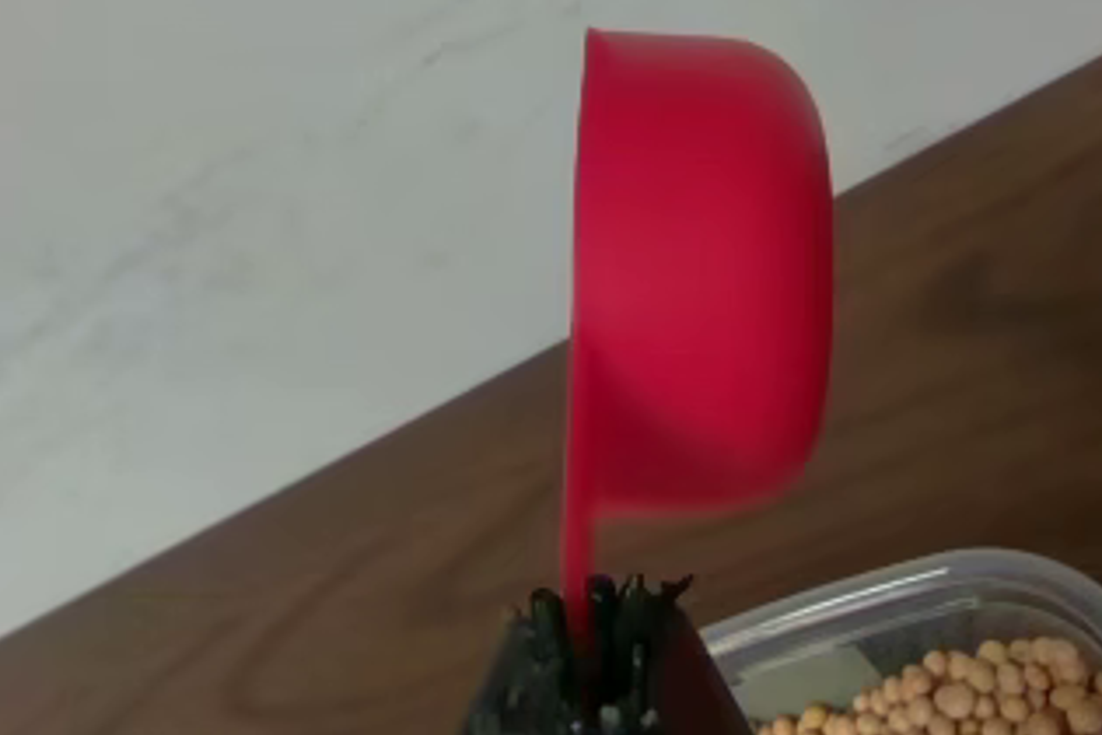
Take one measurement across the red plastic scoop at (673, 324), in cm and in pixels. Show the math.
Physical span ~ 2.2 cm
Edge pixels: (574, 321), (826, 329)
Apparent span = sqrt((826 - 574)**2 + (329 - 321)**2) = 252 px
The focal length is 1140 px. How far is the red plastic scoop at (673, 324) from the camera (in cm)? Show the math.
Depth = focal length * physical span / apparent span = 1140 * 2.2 / 252 = 10.0 cm
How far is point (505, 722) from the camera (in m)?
0.080
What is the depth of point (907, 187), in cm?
44.8
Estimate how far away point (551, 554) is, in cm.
43.2
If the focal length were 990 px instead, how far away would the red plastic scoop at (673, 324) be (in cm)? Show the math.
Depth = focal length * physical span / apparent span = 990 * 2.2 / 252 = 8.6 cm
